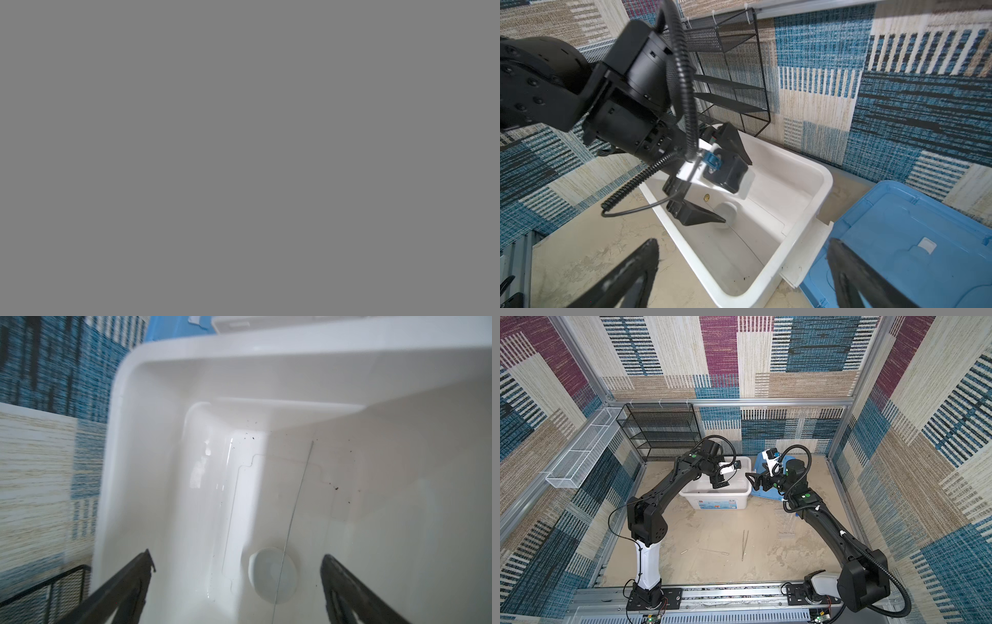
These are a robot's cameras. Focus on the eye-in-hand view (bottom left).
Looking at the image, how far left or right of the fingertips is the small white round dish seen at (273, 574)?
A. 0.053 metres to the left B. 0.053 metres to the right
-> B.
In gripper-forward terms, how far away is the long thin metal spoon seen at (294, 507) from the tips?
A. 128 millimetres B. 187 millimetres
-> A.
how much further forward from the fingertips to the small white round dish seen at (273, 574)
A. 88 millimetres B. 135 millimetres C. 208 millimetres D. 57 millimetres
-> A.
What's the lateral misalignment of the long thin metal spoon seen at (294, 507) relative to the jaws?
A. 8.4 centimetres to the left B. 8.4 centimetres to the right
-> B.
